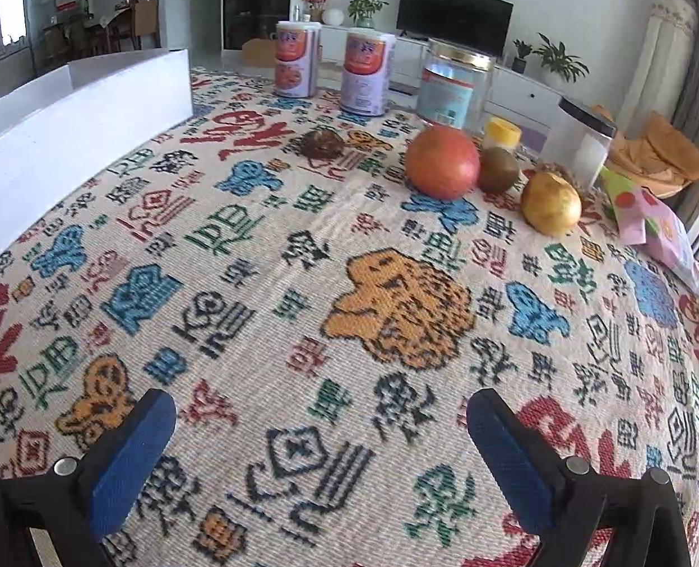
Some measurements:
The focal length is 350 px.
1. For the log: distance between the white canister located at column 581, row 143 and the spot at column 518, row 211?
0.155 metres
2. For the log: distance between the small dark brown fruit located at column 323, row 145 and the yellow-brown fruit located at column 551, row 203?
0.225 metres
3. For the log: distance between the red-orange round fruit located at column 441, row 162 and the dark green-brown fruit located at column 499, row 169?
0.090 metres
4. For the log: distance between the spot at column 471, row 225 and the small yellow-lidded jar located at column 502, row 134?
0.190 metres
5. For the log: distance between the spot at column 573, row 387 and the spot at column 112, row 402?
0.277 metres
